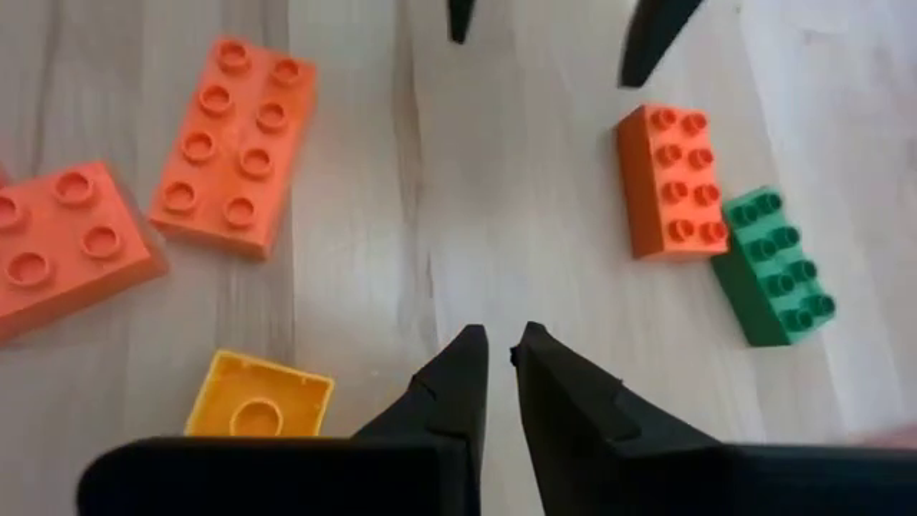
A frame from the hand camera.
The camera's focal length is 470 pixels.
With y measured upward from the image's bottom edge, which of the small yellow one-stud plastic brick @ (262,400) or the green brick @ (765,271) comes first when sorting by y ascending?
the small yellow one-stud plastic brick
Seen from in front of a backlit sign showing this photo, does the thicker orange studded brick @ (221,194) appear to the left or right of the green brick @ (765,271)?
left
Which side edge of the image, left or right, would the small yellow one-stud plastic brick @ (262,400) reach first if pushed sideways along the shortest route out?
left
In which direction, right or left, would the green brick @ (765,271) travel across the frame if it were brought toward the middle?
left
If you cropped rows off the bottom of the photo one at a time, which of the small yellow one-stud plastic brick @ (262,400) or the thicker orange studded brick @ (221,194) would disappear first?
the small yellow one-stud plastic brick
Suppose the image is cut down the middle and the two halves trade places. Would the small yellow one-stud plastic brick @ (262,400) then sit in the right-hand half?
yes
